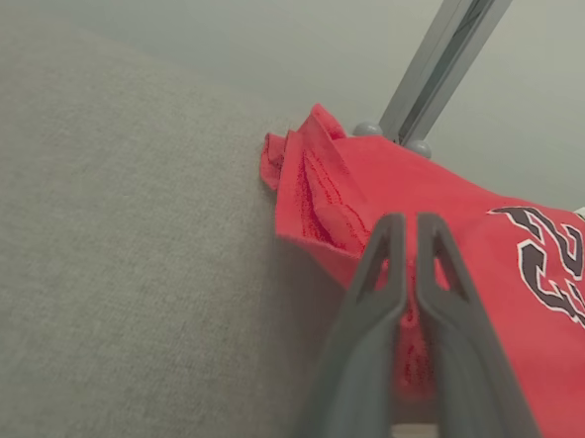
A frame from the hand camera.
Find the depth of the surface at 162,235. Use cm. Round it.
23 centimetres.
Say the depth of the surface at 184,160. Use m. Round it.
0.27 metres.
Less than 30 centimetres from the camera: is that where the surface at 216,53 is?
no
